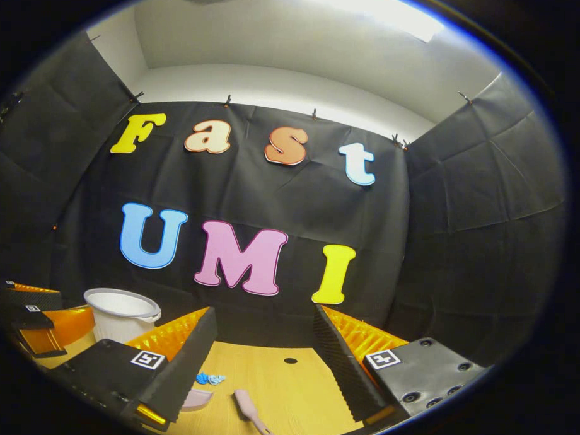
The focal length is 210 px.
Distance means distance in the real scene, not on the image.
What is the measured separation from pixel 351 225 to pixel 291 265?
344 millimetres

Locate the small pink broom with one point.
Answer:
[249,411]

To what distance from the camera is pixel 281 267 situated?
769 millimetres

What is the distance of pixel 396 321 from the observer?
0.771m

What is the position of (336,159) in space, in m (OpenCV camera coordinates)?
(0.244, -0.334, 0.981)

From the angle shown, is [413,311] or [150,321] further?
[413,311]

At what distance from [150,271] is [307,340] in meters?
0.748

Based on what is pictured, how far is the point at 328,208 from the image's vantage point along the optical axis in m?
0.884

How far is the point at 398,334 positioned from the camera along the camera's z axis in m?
0.718

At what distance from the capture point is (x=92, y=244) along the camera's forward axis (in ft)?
1.890

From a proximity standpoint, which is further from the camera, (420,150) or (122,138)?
(420,150)

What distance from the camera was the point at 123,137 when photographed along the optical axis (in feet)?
2.291

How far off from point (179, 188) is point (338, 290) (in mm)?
842

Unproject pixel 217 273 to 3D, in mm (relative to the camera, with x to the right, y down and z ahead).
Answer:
(-274, 246, 706)

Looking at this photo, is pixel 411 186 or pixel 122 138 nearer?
pixel 122 138

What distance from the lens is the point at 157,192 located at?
28.09 inches

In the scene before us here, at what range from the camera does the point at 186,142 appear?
2.652 ft

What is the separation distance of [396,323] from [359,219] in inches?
24.60
